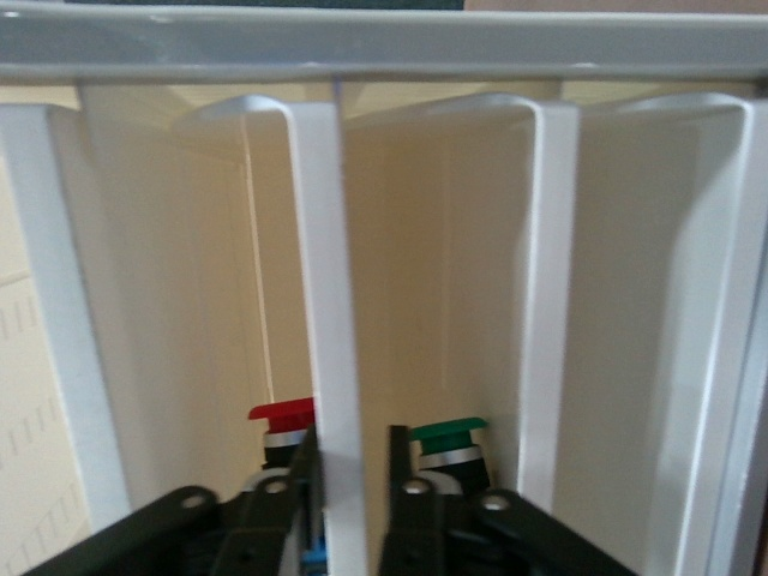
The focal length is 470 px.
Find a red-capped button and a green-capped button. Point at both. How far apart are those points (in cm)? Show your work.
Red-capped button: at (294, 414), depth: about 19.1 cm
Green-capped button: at (441, 437), depth: about 19.8 cm
Gap in the image plane: about 6.2 cm
Depth gap = 19.8 - 19.1 = 0.7 cm
Distance = sqrt(gap in the image plane^2 + depth gap^2) = sqrt(6.2^2 + 0.7^2) = 6.2 cm
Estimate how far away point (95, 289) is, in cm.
11.9
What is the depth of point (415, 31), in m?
0.106
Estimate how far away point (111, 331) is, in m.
0.126
